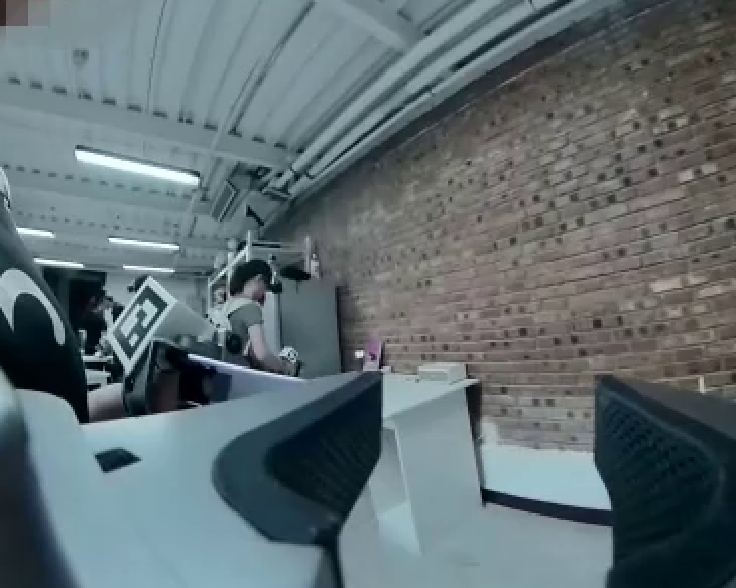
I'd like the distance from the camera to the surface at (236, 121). ~269 cm.
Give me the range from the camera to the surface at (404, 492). ~131 cm.
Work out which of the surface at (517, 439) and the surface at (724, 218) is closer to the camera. The surface at (724, 218).
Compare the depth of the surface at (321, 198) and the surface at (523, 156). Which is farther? The surface at (321, 198).
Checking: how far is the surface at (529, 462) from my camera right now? ~137 cm.
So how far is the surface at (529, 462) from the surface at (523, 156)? ~162 cm.
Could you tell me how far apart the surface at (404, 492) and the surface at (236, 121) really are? ~314 cm.
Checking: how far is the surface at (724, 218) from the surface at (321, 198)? ~330 cm.
